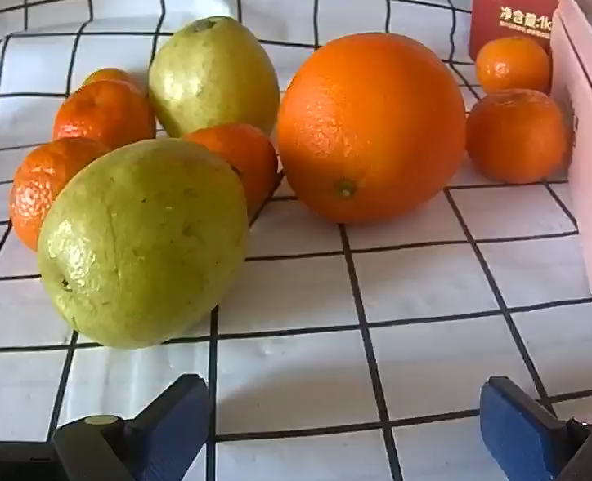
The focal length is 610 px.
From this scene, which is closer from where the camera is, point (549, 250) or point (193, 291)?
point (193, 291)

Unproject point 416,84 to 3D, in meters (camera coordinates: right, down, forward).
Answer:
(0.041, -0.054, 0.203)

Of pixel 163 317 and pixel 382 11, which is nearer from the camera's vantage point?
pixel 163 317

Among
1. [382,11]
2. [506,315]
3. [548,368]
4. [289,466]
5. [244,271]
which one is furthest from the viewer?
[382,11]

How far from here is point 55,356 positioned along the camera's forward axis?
185mm

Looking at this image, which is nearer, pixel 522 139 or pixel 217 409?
pixel 217 409

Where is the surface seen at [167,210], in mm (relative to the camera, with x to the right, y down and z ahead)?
(-34, -8, 158)

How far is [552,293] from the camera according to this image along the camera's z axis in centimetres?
19.8

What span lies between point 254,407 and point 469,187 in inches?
5.58

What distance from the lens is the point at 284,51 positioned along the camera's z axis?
1.124 ft

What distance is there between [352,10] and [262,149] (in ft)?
0.579

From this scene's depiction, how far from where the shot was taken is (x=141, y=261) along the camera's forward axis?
153mm

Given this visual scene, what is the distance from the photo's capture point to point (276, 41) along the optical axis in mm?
342

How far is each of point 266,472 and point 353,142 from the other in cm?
10.7

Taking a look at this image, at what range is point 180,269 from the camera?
159 mm

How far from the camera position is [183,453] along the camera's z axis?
0.395 feet

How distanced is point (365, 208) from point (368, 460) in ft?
0.300

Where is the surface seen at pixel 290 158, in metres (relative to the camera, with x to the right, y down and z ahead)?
(-0.002, -0.028, 0.211)

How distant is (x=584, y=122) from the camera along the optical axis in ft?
0.743

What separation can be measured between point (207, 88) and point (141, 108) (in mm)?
31

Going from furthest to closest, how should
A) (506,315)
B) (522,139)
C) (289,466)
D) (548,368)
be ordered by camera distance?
(522,139)
(506,315)
(548,368)
(289,466)

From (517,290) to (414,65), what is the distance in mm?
87

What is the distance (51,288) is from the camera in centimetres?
16.4
